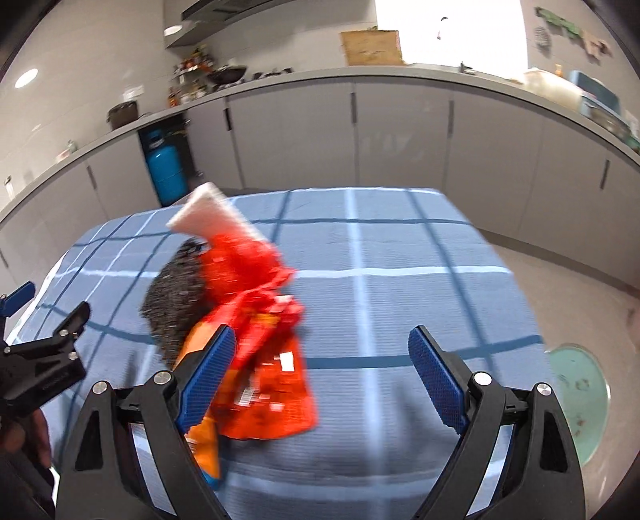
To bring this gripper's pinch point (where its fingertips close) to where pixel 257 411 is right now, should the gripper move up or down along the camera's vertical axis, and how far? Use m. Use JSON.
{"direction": "down", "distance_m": 0.067}

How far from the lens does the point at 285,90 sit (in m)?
1.02

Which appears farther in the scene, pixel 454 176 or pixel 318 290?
pixel 454 176

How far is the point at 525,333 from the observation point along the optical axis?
0.562 ft

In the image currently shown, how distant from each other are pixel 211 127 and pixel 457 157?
1.49 metres

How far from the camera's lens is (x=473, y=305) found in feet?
0.69

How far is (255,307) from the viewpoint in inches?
6.25

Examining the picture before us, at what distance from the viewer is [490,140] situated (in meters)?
0.74

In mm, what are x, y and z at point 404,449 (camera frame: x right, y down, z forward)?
(57, 125, 125)

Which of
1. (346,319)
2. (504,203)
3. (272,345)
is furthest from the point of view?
(504,203)

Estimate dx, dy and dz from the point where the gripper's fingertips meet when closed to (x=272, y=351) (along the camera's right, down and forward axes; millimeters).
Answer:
(-36, 28, 42)

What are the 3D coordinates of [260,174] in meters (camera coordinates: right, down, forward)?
(-0.373, -0.557, 1.454)

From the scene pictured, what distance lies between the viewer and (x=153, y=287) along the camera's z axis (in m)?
0.21

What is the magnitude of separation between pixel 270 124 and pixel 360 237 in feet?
3.90

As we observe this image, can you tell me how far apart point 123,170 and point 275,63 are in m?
1.33

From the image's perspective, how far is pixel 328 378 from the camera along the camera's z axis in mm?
177

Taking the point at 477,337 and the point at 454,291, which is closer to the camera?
the point at 477,337

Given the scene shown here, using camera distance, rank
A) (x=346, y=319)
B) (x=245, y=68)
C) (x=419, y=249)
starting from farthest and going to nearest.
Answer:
1. (x=245, y=68)
2. (x=419, y=249)
3. (x=346, y=319)

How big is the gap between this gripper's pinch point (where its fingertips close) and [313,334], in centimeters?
8.5

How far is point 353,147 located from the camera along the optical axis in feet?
3.57

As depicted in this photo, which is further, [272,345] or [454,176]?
[454,176]

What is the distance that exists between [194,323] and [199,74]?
8.365ft

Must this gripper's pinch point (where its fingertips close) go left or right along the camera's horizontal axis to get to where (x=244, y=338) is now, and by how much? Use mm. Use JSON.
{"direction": "left", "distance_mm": 50}

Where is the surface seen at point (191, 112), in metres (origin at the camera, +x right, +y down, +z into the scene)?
(-0.918, -1.076, 1.355)

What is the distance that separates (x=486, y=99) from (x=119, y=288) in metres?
1.23

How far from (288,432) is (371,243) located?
8.97 inches

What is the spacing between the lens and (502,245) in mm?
990
